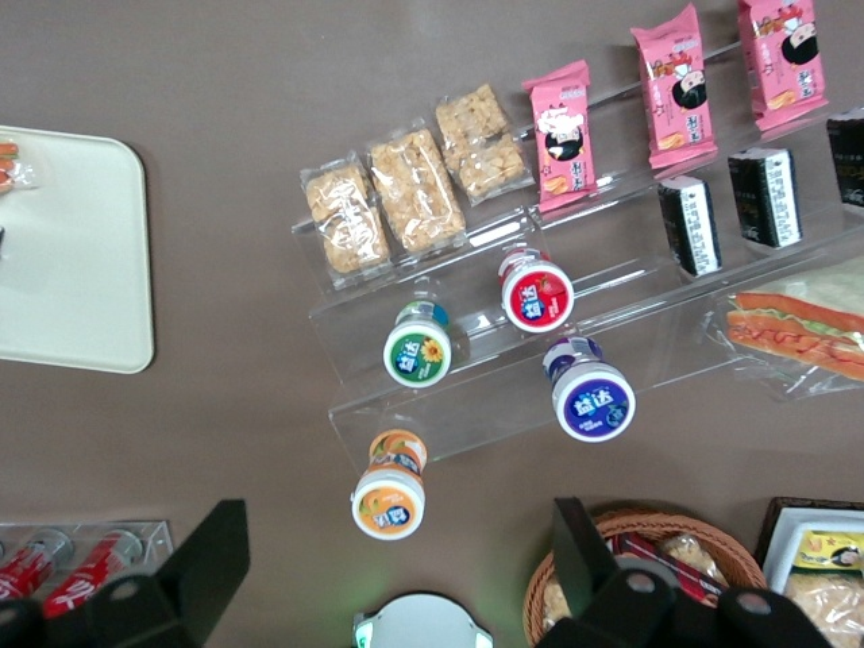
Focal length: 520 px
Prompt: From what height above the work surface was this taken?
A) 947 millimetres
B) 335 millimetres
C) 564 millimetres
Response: C)

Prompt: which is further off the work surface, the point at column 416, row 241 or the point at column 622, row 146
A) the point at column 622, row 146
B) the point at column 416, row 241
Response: B)

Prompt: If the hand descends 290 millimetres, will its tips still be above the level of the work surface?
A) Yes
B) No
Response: A)

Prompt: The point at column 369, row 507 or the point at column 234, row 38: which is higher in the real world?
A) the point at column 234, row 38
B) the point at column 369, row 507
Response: B)

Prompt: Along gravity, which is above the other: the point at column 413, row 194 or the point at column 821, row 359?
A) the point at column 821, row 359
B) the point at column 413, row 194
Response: A)

